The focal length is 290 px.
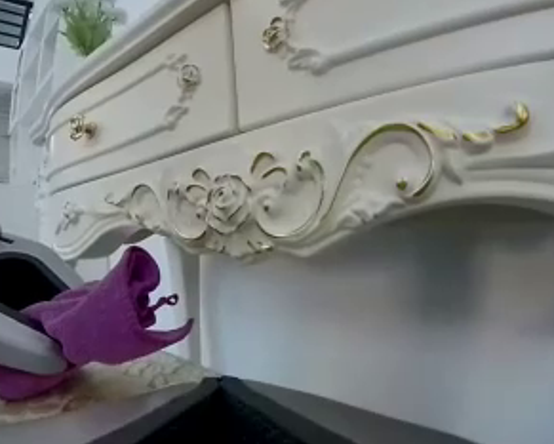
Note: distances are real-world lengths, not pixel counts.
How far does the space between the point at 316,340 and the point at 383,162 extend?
0.542 m

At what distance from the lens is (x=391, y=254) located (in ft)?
1.762

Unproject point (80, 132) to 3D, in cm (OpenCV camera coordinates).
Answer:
(-22.0, -10.7, 27.4)

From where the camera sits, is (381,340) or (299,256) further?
(381,340)

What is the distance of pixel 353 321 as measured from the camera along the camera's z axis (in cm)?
56.7

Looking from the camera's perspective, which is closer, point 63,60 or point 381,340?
point 381,340

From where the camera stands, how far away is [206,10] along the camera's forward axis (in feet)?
0.704

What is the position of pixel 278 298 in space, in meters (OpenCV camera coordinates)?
(0.007, 0.175, 0.653)

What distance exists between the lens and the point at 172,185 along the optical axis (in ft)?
0.738

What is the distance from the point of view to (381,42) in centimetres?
14.4

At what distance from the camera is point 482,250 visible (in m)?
0.458

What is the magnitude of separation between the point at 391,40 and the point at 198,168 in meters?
0.151

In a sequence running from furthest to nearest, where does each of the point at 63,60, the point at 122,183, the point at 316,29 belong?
the point at 63,60, the point at 122,183, the point at 316,29

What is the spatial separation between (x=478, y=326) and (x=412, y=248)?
183mm

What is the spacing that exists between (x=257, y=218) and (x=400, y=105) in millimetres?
102

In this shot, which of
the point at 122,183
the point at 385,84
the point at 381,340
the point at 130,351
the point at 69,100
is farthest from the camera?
the point at 381,340

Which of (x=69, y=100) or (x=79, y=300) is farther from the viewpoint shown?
(x=69, y=100)

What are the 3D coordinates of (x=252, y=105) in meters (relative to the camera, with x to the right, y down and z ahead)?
(-0.015, -0.081, 0.193)

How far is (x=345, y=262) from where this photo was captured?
58.0cm

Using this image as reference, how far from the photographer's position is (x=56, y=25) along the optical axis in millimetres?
974

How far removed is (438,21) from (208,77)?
16.3 centimetres

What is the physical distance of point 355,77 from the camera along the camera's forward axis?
6.07 inches

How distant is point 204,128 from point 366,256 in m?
0.437
